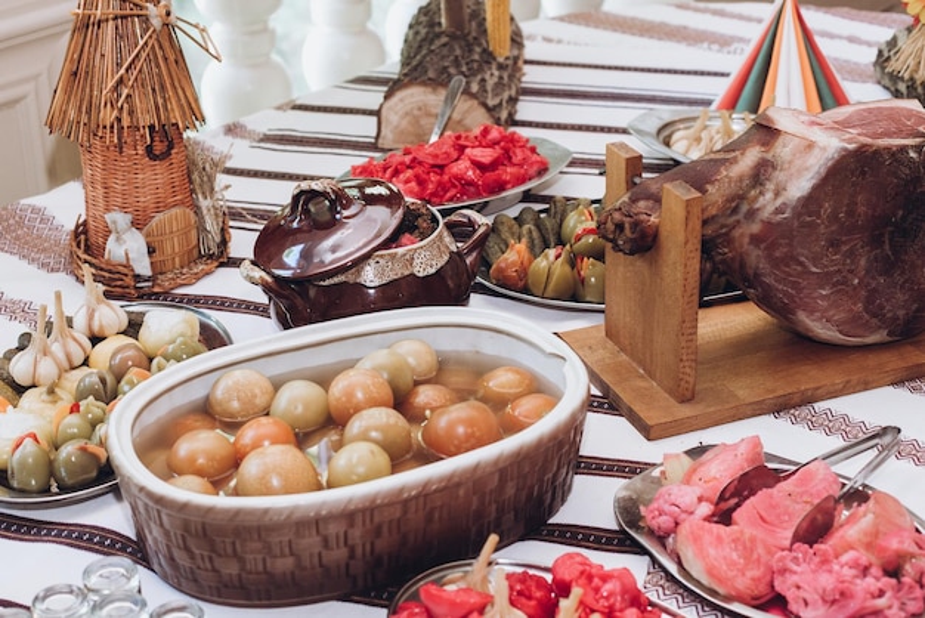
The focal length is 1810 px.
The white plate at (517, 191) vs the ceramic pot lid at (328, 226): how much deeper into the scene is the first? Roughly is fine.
Relative to the camera, the white plate at (517, 191) is deeper than the ceramic pot lid at (328, 226) by 0.4 metres.
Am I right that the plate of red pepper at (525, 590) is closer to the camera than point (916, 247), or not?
Yes.
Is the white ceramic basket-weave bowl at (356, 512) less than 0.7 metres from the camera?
No.
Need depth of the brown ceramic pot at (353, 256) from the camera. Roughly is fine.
Looking through the camera, the brown ceramic pot at (353, 256) is about 1.7 metres away.
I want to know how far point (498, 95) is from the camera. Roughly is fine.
The depth of point (498, 95) is 2.5 metres.
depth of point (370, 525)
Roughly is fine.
Point (370, 525) appears at a camera distance of 1.4 metres.
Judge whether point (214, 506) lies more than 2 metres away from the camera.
No.
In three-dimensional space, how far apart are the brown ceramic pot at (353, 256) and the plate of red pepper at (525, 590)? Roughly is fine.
The actual distance between the brown ceramic pot at (353, 256) and the plate of red pepper at (525, 590) is close to 0.4 metres.
